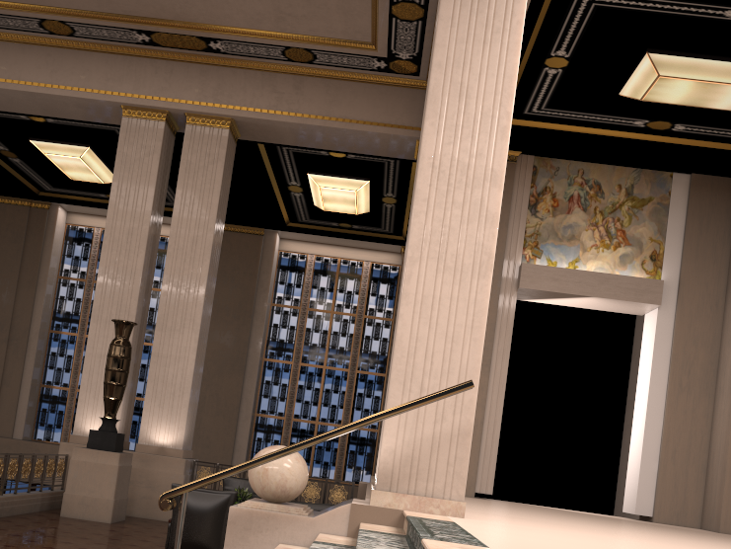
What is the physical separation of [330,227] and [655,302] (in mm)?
8841

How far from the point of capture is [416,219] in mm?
7112

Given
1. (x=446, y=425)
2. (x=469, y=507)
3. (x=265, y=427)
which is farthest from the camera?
(x=265, y=427)

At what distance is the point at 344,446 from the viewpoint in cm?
2025

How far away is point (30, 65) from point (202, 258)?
4131mm

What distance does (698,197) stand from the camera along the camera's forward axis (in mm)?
13831

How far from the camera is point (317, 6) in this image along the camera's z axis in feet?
40.8

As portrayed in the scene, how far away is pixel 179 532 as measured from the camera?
6.01 metres

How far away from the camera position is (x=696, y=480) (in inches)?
509

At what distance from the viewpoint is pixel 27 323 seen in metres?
20.3

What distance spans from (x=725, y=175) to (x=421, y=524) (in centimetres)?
1049

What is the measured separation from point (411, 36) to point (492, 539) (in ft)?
30.4

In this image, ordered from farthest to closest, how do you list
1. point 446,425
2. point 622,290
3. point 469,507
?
point 622,290 → point 469,507 → point 446,425

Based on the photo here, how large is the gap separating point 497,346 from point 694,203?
371 centimetres

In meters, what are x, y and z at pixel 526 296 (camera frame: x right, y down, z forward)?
(2.56, 0.36, 14.04)

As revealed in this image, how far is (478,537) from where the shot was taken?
477 cm

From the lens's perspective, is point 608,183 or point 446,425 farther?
point 608,183

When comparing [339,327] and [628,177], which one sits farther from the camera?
[339,327]

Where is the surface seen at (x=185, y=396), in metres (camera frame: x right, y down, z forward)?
(-2.77, 1.87, 13.23)

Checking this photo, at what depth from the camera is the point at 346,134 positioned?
46.5 ft

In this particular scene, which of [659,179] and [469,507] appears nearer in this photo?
[469,507]

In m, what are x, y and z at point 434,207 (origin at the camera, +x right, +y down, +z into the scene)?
(0.55, -0.52, 7.13)

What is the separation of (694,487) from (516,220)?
4.85m
